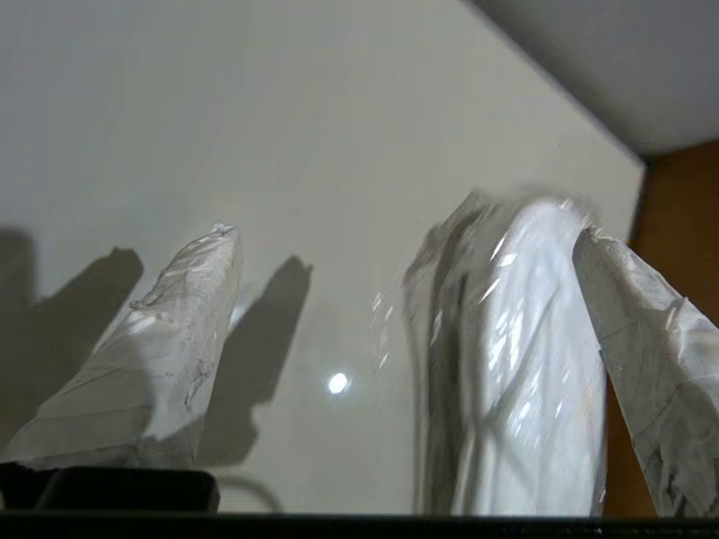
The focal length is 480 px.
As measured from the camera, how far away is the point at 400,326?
10.50 inches

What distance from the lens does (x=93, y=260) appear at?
0.603ft

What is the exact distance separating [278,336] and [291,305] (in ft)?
0.052

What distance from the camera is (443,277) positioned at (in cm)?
28.6

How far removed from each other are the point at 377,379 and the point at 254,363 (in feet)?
0.230

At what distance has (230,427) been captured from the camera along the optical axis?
21.0 centimetres

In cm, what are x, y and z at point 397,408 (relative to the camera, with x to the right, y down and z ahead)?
(2.1, 7.6, 26.2)

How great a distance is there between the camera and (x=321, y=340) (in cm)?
23.9

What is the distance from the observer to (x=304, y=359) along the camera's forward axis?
23.2 centimetres

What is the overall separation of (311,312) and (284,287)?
0.061ft

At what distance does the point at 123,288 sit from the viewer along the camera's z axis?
189 millimetres

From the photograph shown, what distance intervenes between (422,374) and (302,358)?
77mm

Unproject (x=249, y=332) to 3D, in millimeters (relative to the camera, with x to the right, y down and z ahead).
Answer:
(-49, 28, 217)

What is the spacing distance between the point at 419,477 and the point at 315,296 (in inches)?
4.72

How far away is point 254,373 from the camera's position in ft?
0.714

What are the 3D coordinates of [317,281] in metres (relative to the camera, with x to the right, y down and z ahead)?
(-0.021, 0.006, 0.238)

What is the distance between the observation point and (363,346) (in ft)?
0.828
